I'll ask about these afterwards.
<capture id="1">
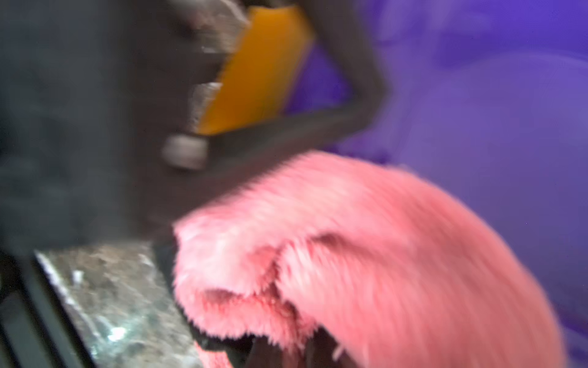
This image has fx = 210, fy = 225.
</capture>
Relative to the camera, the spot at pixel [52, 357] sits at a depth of 0.141 m.
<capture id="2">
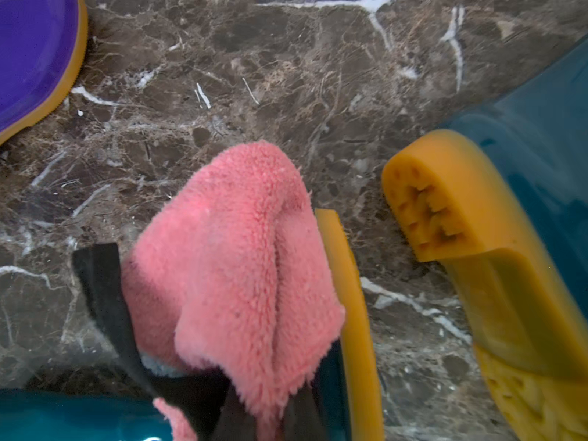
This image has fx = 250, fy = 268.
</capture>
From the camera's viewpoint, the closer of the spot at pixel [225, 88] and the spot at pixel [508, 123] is the spot at pixel [508, 123].
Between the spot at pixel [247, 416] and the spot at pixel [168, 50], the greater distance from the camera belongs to the spot at pixel [168, 50].
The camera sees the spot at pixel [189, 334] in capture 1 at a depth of 0.127 m.
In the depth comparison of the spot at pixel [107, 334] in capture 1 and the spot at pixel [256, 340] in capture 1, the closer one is the spot at pixel [256, 340] in capture 1.
